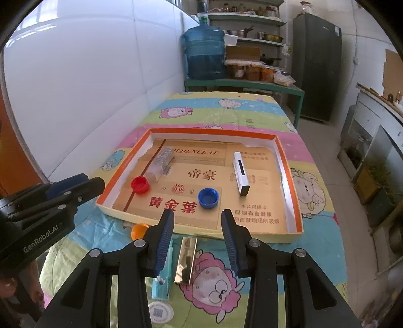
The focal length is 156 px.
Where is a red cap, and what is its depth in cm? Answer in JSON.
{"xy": [140, 185], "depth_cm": 26.0}
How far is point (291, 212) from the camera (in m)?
0.195
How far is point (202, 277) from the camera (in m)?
0.156
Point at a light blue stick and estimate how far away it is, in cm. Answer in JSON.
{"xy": [162, 282], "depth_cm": 14.4}
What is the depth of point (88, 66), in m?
0.225
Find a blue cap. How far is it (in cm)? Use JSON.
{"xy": [208, 198], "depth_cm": 23.7}
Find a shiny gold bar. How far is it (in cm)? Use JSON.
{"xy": [186, 260], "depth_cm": 16.0}
